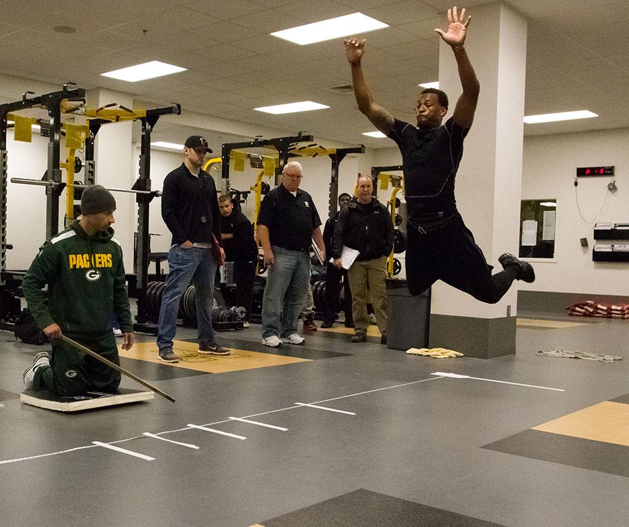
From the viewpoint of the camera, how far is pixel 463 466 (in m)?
2.95

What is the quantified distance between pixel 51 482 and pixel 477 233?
14.8 feet

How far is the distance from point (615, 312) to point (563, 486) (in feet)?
31.3

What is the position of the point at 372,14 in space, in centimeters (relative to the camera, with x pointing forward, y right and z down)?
(685, 56, -241)

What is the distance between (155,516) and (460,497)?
1.08m

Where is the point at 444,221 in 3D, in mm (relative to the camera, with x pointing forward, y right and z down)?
(3232, 592, -191)

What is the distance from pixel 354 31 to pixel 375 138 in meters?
6.98

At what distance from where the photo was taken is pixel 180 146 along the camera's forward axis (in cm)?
1598

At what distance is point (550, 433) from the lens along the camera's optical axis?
141 inches

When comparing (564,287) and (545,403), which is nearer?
(545,403)

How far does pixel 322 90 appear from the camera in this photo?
10.2 meters

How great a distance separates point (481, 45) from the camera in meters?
6.30

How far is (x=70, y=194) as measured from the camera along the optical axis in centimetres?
677

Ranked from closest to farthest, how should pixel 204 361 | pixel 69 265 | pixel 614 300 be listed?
pixel 69 265 < pixel 204 361 < pixel 614 300

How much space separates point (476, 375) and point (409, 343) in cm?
131

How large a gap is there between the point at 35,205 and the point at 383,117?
1230cm

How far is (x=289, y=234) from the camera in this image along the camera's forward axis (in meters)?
6.39

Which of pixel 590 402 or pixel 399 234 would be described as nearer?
pixel 590 402

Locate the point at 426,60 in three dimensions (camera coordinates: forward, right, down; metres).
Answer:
(8.39, 1.32, -2.41)

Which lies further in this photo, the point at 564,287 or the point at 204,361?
the point at 564,287

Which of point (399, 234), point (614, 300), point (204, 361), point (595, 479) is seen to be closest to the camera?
point (595, 479)

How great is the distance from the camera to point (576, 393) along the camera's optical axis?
4.71 meters

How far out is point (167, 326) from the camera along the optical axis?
5.47 meters
